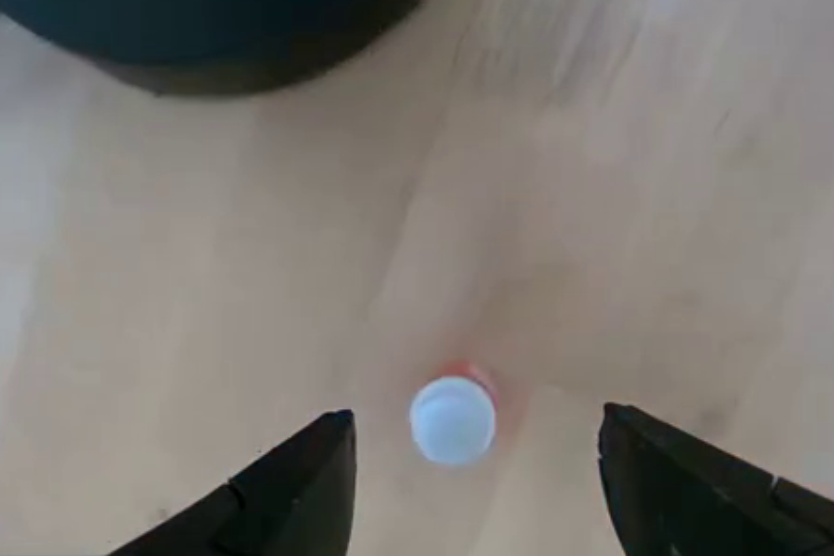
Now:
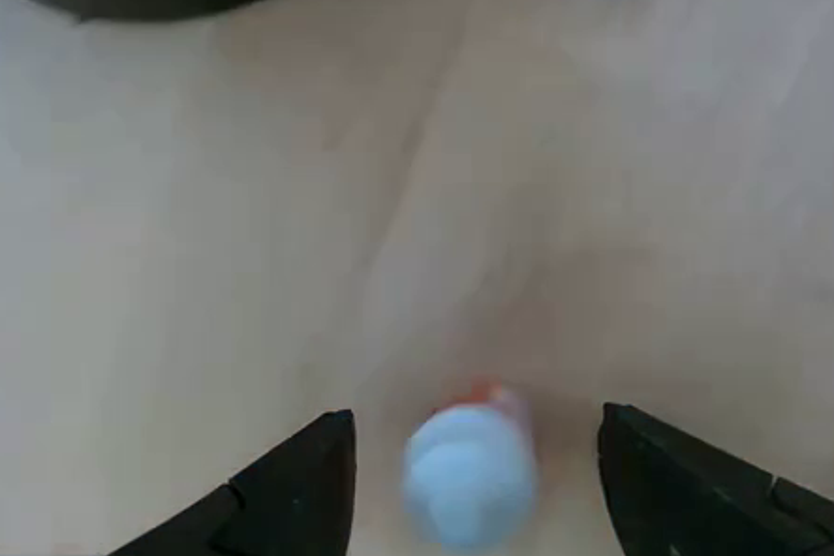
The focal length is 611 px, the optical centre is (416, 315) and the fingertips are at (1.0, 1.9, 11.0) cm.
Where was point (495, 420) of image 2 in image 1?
[472, 387]
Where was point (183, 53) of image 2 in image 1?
[235, 124]
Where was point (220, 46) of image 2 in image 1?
[265, 118]
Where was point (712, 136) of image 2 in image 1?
[622, 189]
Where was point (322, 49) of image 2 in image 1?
[342, 123]
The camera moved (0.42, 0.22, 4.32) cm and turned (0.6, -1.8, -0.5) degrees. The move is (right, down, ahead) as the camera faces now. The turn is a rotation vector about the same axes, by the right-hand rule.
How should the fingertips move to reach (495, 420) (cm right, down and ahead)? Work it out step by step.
Same point in image 1: (472, 387)
Lens distortion: small
With the camera's turn undone = (472, 387) rotated by (-0.6, 1.8, 0.5) degrees = (491, 394)
Shift in y = 394 - 420 = -26 px
Pixels from centre = 394 - 315 = 79 px
Depth = (focal length · move down - pixels from centre · move ahead) / shift = (611 · 0.22 - 79 · 4.32) / (-26) = (134.42 - 341.28) / (-26) = -206.86 / (-26) = 8.0 cm
Right of the camera = (x - centre x) · depth / focal length = (495 - 416) · 8.0 / 611 = 1.0 cm
Down from the camera = (y - centre y) · depth / focal length = (420 - 315) · 8.0 / 611 = 1.4 cm
From the fingertips = (right, down, depth) - fingertips = (1.0, 1.4, 8.0) - (1.0, 1.9, 11.0) = (0.0, -0.5, -3.0) cm
Between the fingers? maybe
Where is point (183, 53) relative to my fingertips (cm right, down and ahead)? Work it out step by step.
Same point in image 1: (235, 124)
Lens distortion: small
With the camera's turn undone = (235, 124) rotated by (-0.6, 1.8, 0.5) degrees = (258, 131)
Shift in y = 131 - 53 = 78 px
Pixels from centre = 131 - 315 = -184 px
Depth = (focal length · move down - pixels from centre · move ahead) / shift = (611 · 0.22 - (-184) · 4.32) / 78 = (134.42 - (-794.88)) / 78 = 929.3 / 78 = 11.9 cm
Right of the camera = (x - centre x) · depth / focal length = (183 - 416) · 11.9 / 611 = -4.5 cm
Down from the camera = (y - centre y) · depth / focal length = (53 - 315) · 11.9 / 611 = -5.1 cm
From the fingertips = (right, down, depth) - fingertips = (-4.5, -5.1, 11.9) - (1.0, 1.9, 11.0) = (-5.5, -7.0, 0.9) cm
Between the fingers? no
